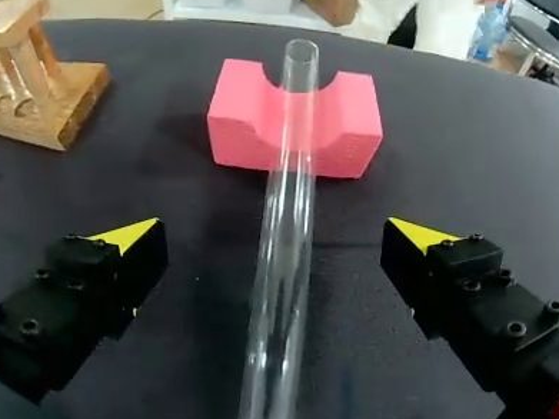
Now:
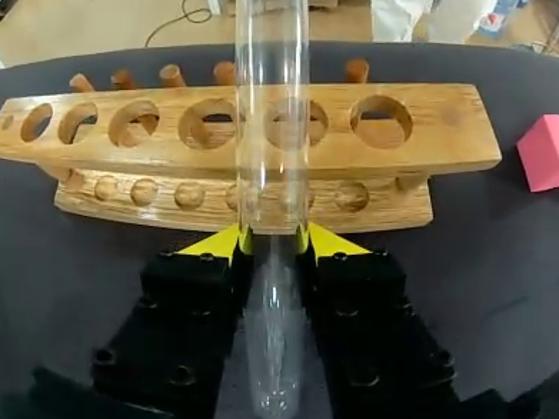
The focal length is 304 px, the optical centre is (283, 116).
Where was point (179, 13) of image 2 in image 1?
hidden
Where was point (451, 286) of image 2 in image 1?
[56, 213]
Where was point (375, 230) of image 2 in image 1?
[34, 142]
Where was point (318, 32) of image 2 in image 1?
hidden
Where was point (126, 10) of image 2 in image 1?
hidden
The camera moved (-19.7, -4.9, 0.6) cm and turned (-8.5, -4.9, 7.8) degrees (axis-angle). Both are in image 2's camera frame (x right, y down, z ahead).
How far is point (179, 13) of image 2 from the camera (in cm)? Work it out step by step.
In image 1: hidden, so can't triangulate
Depth ~ 158.2 cm
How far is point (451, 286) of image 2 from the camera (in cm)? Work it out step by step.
In image 1: (56, 213)
Lens distortion: too large to triangulate
Depth ~ 13.2 cm
